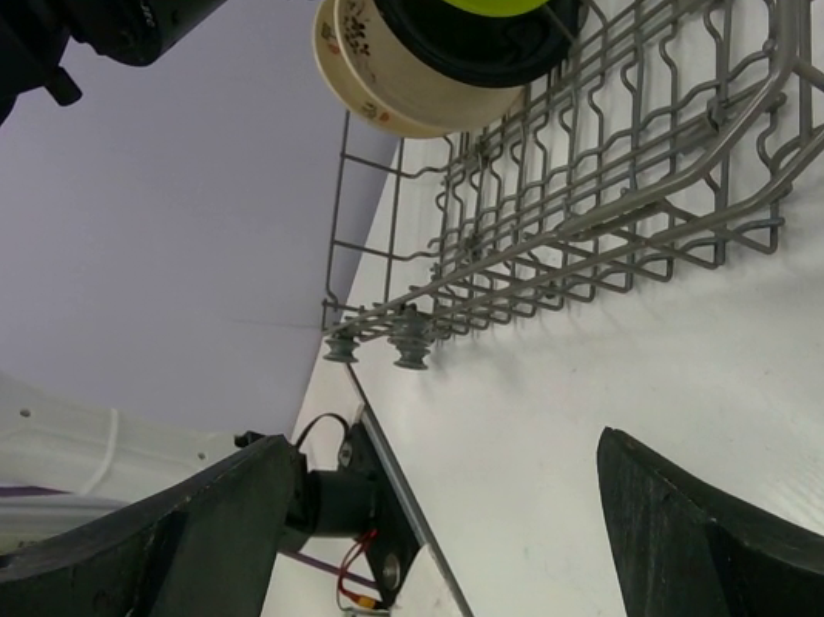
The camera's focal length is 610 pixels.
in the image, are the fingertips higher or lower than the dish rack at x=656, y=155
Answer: lower
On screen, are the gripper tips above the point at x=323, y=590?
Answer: yes
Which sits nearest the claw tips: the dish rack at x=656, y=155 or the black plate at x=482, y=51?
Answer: the dish rack
